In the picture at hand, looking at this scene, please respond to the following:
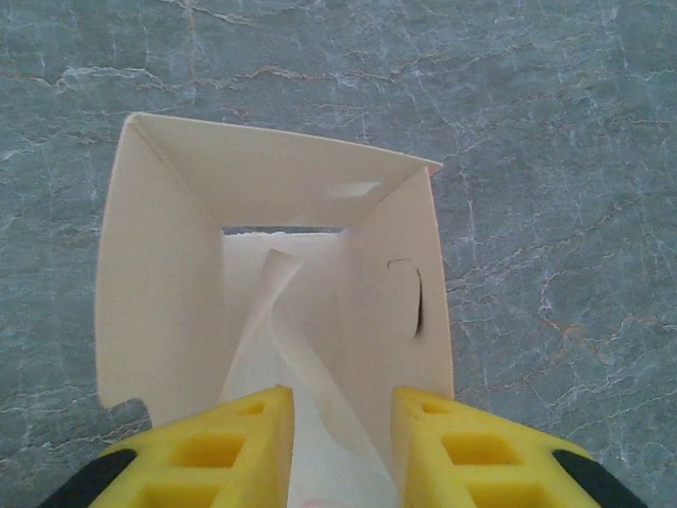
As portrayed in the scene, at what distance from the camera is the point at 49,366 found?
0.538 ft

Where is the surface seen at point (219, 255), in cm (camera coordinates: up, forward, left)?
(-0.2, 17.1, 5.1)

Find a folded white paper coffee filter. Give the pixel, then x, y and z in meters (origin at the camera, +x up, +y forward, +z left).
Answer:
[277, 308], at (-0.027, 0.190, 0.030)

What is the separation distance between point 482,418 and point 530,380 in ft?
0.588

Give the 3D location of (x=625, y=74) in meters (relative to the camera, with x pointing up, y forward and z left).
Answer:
(0.120, 0.279, -0.193)

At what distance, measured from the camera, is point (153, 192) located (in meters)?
0.083

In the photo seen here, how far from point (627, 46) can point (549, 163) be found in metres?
0.117

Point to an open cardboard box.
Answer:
(158, 264)

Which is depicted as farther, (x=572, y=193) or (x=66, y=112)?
(x=572, y=193)

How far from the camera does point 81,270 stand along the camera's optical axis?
17.1 centimetres

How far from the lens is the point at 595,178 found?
260 mm

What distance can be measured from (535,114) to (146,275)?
24.7 centimetres

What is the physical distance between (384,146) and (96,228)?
0.142m

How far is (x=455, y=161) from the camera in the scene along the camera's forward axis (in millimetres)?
230

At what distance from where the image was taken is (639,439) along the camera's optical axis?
0.812 ft

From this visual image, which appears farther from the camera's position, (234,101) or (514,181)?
(514,181)

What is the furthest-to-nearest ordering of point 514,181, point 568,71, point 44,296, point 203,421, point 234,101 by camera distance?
point 568,71
point 514,181
point 234,101
point 44,296
point 203,421

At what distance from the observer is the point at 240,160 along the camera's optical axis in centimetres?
8.9

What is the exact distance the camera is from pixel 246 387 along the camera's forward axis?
18.4 centimetres
